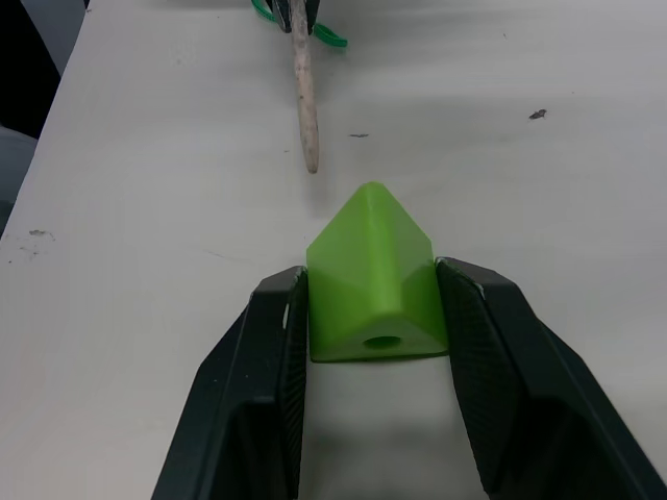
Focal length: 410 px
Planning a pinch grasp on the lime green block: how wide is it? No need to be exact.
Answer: 29 millimeters.
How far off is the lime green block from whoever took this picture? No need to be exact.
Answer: 78 millimeters.
